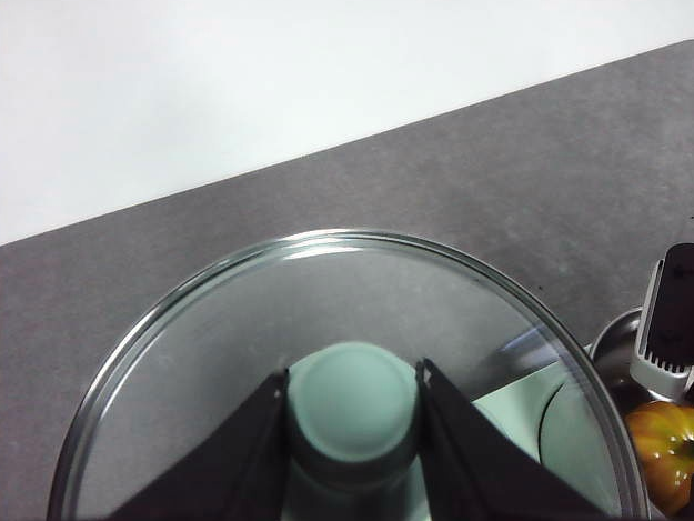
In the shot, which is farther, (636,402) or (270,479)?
(636,402)

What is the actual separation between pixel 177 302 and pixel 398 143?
0.528 metres

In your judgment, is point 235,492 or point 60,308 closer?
point 235,492

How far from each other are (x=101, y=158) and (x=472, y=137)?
1.444ft

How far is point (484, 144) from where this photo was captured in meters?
0.649

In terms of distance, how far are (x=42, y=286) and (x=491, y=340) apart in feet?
1.585

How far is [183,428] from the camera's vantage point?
14.9 centimetres

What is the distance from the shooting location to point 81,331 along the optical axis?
472mm

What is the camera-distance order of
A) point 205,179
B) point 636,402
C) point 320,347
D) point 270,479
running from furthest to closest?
point 205,179 > point 636,402 > point 320,347 > point 270,479

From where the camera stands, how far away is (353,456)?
101 millimetres

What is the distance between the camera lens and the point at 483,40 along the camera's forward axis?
2.057 feet

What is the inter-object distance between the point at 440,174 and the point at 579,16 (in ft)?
0.991

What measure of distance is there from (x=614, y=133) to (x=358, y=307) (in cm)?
62.8

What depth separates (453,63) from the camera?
63.3 cm

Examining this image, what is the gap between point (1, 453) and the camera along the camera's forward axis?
40.2 centimetres

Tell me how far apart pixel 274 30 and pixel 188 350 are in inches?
16.63

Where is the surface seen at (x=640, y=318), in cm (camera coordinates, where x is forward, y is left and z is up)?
(31.3, -18.2, -3.6)

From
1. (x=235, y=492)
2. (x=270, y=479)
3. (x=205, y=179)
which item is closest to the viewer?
(x=235, y=492)

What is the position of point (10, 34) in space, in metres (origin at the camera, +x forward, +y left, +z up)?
(0.400, 0.266, 0.178)

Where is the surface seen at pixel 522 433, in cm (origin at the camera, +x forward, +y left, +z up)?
(31.9, -11.1, -11.0)

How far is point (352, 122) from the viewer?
2.063 ft

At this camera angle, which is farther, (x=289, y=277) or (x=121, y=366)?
(x=289, y=277)

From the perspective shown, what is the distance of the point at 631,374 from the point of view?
1.023 ft
